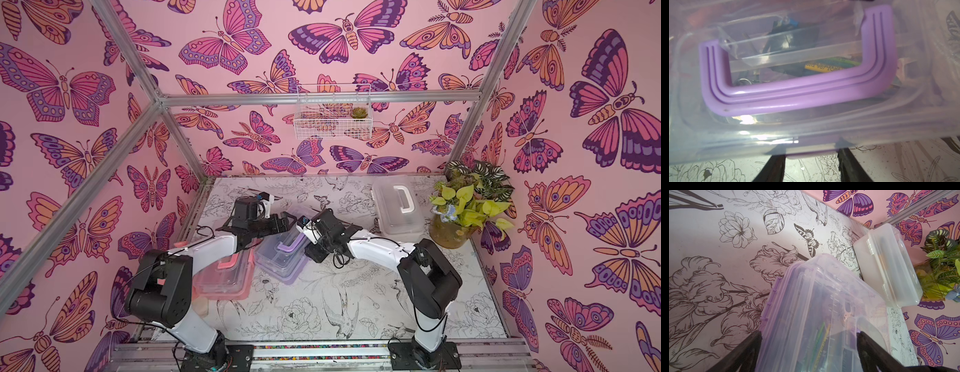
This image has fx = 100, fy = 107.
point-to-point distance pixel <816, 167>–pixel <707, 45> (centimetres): 18.7
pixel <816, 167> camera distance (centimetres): 16.2
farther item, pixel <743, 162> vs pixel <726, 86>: pixel <743, 162>
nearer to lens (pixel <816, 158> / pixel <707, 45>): pixel <707, 45>
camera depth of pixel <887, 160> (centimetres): 15.3
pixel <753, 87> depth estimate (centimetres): 6.6
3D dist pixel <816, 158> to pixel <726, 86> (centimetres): 15.7
